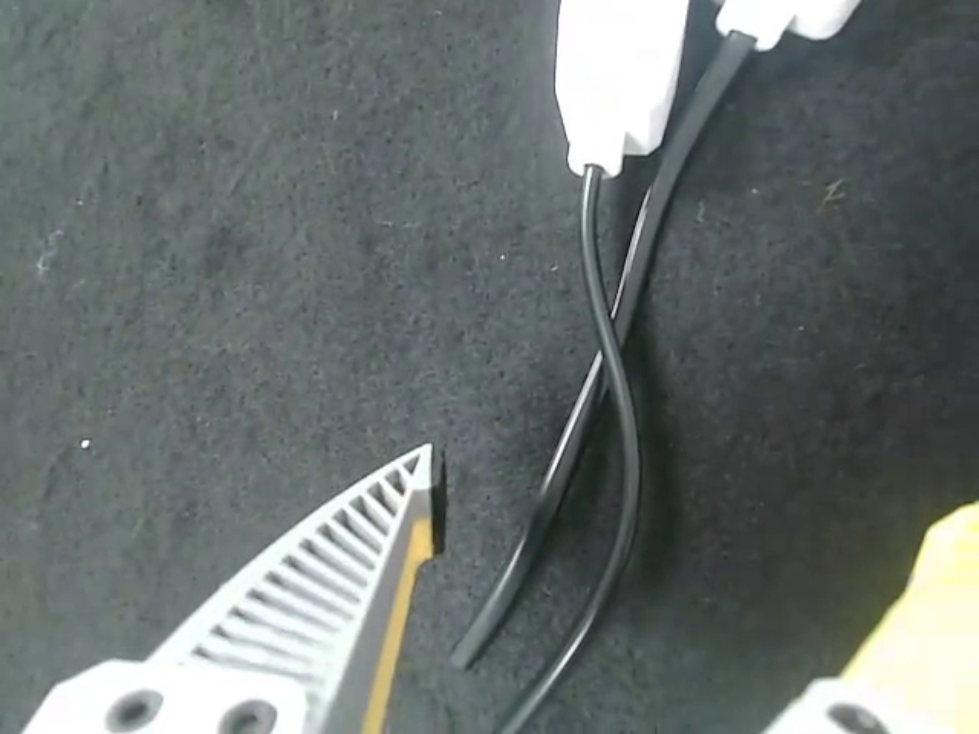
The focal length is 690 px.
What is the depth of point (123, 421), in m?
0.177
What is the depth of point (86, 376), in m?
0.182
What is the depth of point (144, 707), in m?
0.073
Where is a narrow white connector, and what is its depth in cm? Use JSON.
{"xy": [620, 46], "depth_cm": 12.3}
